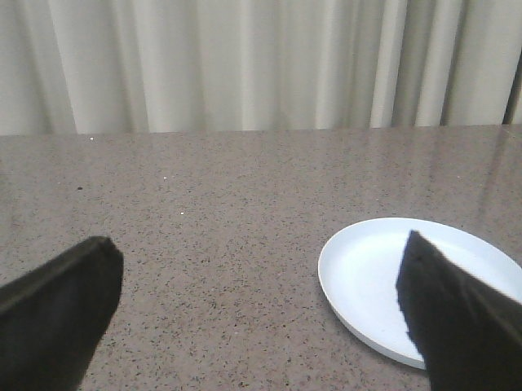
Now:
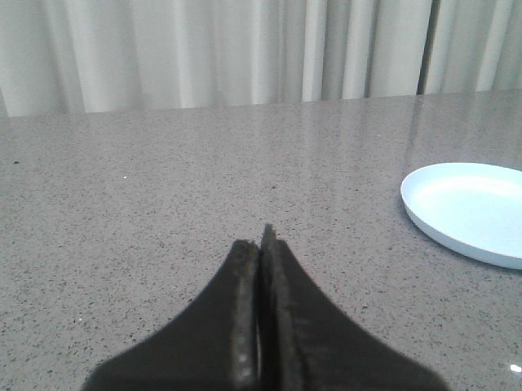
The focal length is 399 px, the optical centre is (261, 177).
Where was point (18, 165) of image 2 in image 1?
[81, 192]
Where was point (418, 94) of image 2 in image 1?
[505, 124]
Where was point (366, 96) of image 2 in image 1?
[444, 124]
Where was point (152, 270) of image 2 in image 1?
[202, 338]
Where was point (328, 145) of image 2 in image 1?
[399, 186]
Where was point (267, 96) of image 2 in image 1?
[333, 120]
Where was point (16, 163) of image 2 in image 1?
[80, 189]
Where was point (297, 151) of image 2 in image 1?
[363, 191]
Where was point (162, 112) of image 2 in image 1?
[223, 134]
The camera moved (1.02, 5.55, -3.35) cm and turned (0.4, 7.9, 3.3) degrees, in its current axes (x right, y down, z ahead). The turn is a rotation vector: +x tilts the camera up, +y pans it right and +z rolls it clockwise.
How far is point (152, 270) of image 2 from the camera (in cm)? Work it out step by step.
Same point in image 1: (202, 338)
Lens distortion: small
Corrected for the turn = (202, 338) rotated by (-0.4, -7.9, -3.3) degrees = (154, 351)
Parallax in y = 351 − 270 = 81 px
Pixels from centre = 351 − 177 = 174 px
Depth = (focal length × move down − pixels from centre × move ahead) ÷ parallax = (399 × 5.55 − 174 × (-3.35)) ÷ 81 = (2214.45 − (-582.9)) ÷ 81 = 2797.35 ÷ 81 = 34.5 cm
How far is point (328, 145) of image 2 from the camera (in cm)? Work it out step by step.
Same point in image 1: (399, 186)
Lens distortion: small
Corrected for the turn = (399, 186) rotated by (-0.4, -7.9, -3.3) degrees = (340, 182)
Parallax in y = 182 − 145 = 37 px
Pixels from centre = 182 − 177 = 5 px
Depth = (focal length × move down − pixels from centre × move ahead) ÷ parallax = (399 × 5.55 − 5 × (-3.35)) ÷ 37 = (2214.45 − (-16.75)) ÷ 37 = 2231.2 ÷ 37 = 60.3 cm
